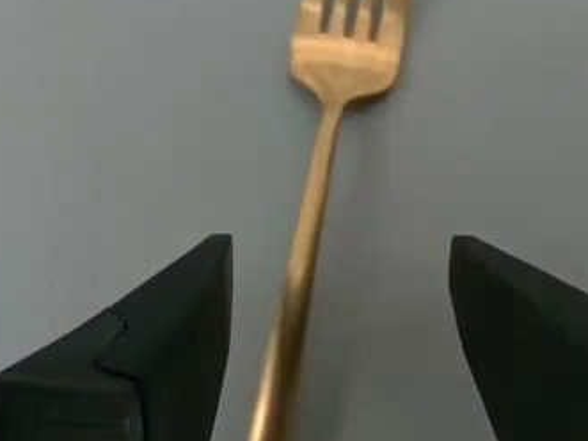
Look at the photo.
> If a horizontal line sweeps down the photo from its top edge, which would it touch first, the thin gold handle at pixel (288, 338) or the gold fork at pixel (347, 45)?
The gold fork
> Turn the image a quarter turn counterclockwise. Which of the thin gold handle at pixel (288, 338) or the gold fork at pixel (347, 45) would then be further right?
The thin gold handle
